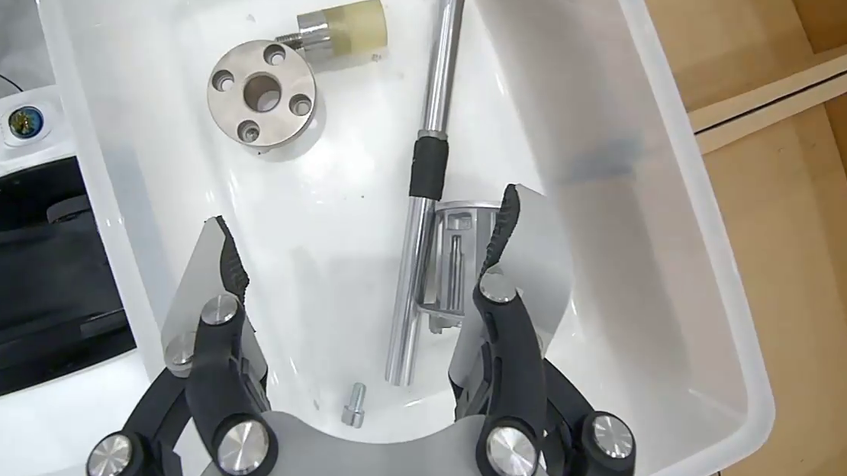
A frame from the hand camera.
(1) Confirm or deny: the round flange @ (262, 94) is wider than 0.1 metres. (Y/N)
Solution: N.
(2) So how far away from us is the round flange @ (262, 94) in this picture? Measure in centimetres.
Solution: Somewhere near 19.5 centimetres.
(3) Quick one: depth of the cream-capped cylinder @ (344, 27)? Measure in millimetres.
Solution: Looks like 194 millimetres.
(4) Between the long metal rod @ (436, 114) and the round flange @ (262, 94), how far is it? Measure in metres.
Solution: I'd say 0.095 metres.
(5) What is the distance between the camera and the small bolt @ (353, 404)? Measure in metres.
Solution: 0.207 metres.
